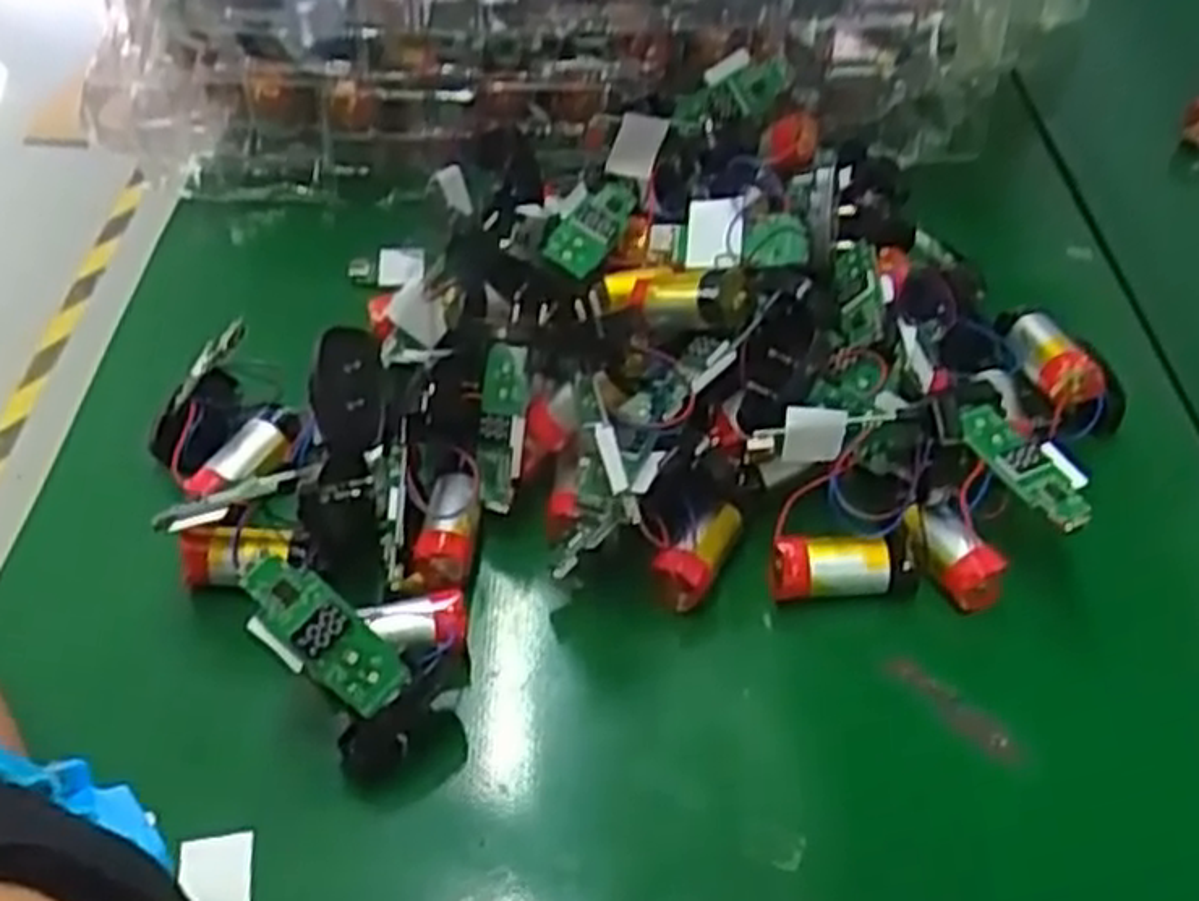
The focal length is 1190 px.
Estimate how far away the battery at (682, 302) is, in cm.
32.3
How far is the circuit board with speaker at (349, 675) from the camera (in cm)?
26.8
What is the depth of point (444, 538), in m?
0.31
